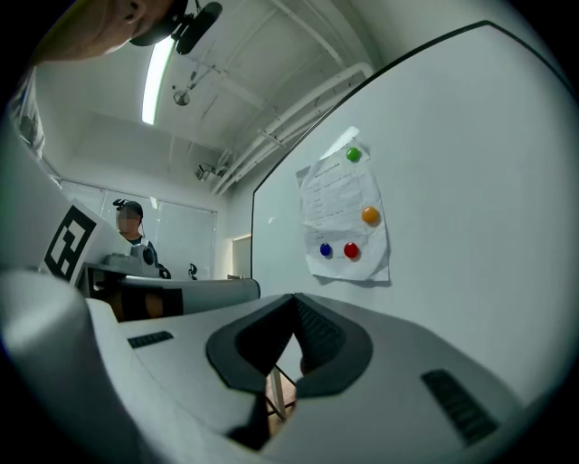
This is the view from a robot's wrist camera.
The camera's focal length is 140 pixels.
**Question:** What is the distance between the surface at column 201, row 267 and the surface at column 251, row 178, measured point to point (centimeters)?
**Answer:** 210 centimetres

**Question:** What is the distance between the surface at column 336, row 275 and the surface at column 313, row 129, measured point to point (centimeters)?
**Answer:** 45 centimetres

**Question:** What is the distance between the surface at column 232, row 179 and the surface at column 409, row 223, measured point to point (centimeters)?
**Answer:** 281 centimetres

**Question:** Tell me if the surface at column 251, row 178 is beyond 100 centimetres from the camera. (yes/no)
**Answer:** yes

**Question:** So how far away from us is the surface at column 201, row 267 in this picture (centimeters)?
**Answer:** 249 centimetres

